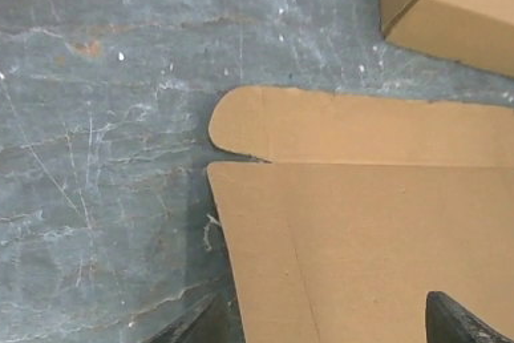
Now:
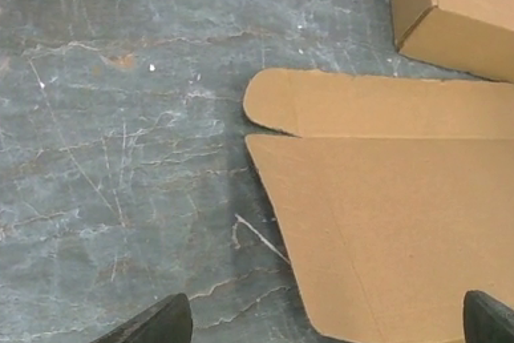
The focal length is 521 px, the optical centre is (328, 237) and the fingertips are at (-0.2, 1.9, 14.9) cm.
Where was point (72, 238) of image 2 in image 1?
[35, 241]
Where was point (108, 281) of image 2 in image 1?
[73, 286]
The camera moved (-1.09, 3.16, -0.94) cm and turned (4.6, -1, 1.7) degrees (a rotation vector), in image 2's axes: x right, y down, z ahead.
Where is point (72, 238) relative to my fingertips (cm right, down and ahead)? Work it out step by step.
Same point in image 1: (35, 241)
Lens distortion: small
Corrected for the turn = (35, 241) rotated by (-4.6, 1, -1.7) degrees = (46, 291)
Shift in y = 291 - 238 = 53 px
Pixels from centre = 291 - 237 = 54 px
Depth = (focal length · move down - pixels from centre · move ahead) / shift = (521 · 3.16 - 54 · (-0.94)) / 53 = (1646.36 - (-50.76)) / 53 = 1697.12 / 53 = 32.0 cm
Right of the camera = (x - centre x) · depth / focal length = (72 - 328) · 32.0 / 521 = -15.7 cm
Down from the camera = (y - centre y) · depth / focal length = (238 - 237) · 32.0 / 521 = 0.1 cm
From the fingertips = (right, down, depth) - fingertips = (-15.7, 0.1, 32.0) - (-0.2, 1.9, 14.9) = (-15.5, -1.8, 17.1) cm
Between the fingers? no
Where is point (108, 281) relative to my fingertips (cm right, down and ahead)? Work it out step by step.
Same point in image 1: (73, 286)
Lens distortion: small
Corrected for the turn = (73, 286) rotated by (-4.6, 1, -1.7) degrees = (84, 335)
Shift in y = 335 - 281 = 54 px
Pixels from centre = 335 - 237 = 98 px
Depth = (focal length · move down - pixels from centre · move ahead) / shift = (521 · 3.16 - 98 · (-0.94)) / 54 = (1646.36 - (-92.12)) / 54 = 1738.48 / 54 = 32.2 cm
Right of the camera = (x - centre x) · depth / focal length = (108 - 328) · 32.2 / 521 = -13.6 cm
Down from the camera = (y - centre y) · depth / focal length = (281 - 237) · 32.2 / 521 = 2.7 cm
From the fingertips = (right, down, depth) - fingertips = (-13.6, 2.7, 32.2) - (-0.2, 1.9, 14.9) = (-13.4, 0.8, 17.3) cm
Between the fingers? no
